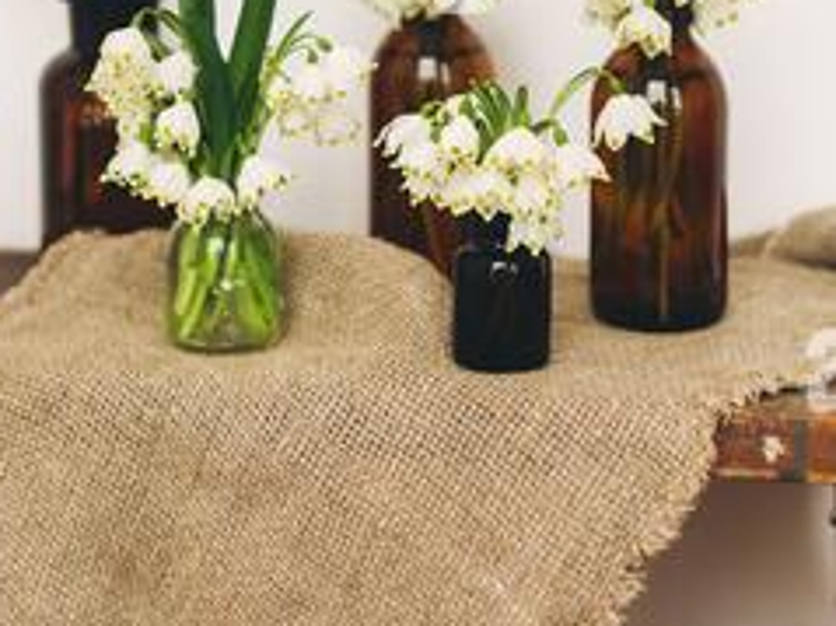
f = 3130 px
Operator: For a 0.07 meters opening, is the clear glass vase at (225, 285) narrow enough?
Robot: Yes
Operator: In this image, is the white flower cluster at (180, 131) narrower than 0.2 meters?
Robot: Yes
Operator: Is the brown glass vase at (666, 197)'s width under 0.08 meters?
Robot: Yes
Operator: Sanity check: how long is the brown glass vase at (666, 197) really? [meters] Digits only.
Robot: 0.16
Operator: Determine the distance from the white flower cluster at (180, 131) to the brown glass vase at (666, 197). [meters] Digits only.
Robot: 0.25
